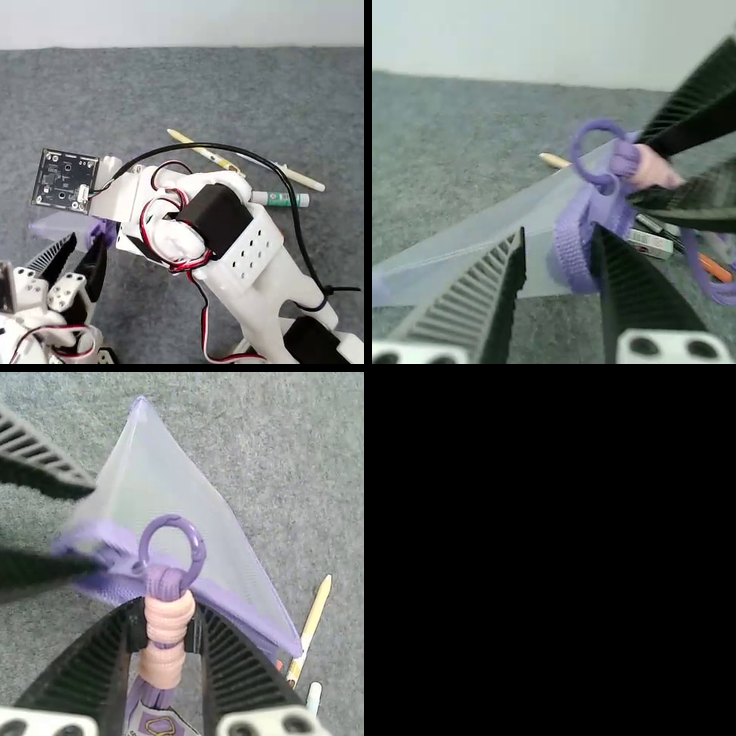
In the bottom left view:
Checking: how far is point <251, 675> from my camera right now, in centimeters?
Depth: 9.2 centimeters.

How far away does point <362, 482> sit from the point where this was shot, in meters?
Close to 0.391 meters.

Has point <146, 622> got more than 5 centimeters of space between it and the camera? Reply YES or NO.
YES

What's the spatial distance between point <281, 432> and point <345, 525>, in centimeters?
About 12.7 centimeters apart.

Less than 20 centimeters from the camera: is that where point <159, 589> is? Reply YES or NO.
YES

